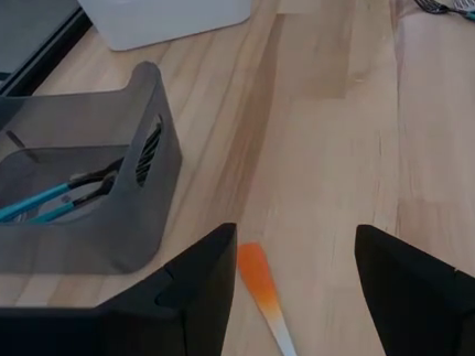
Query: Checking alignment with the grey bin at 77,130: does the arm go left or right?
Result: Left, as far as I can tell.
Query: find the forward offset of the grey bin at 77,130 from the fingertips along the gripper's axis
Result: 210 millimetres more.
